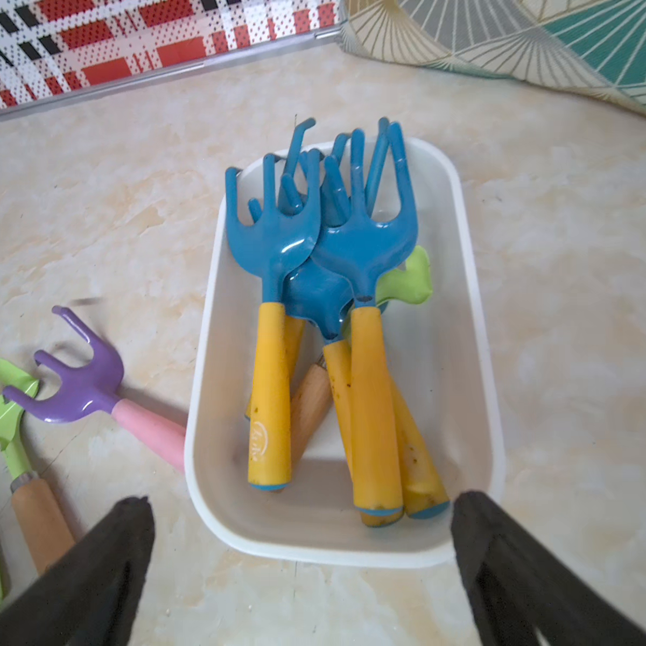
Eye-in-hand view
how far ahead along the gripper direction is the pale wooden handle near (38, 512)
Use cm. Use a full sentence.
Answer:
Measured along the approach axis, the fingertips are short of the pale wooden handle near (38, 512) by 10.6 centimetres.
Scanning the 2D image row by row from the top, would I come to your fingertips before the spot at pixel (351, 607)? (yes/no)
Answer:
Yes.
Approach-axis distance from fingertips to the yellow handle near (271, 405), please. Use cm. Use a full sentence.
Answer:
The fingertips would draw level with the yellow handle near (271, 405) after a forward move of 10.6 centimetres.
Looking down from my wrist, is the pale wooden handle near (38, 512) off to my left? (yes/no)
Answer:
Yes.
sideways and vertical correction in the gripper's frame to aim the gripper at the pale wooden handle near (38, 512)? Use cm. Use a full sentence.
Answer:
The alignment correction needed for the pale wooden handle near (38, 512) in the gripper frame is 18.3 centimetres left and 13.9 centimetres down.
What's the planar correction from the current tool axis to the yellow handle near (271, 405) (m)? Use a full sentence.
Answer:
In the gripper frame, pointing the fingers straight at the yellow handle near (271, 405) calls for a shift of 0.016 metres left and 0.049 metres down.
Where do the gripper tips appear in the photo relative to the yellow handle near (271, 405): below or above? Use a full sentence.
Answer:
The gripper tips appear below the yellow handle near (271, 405) in the photo.
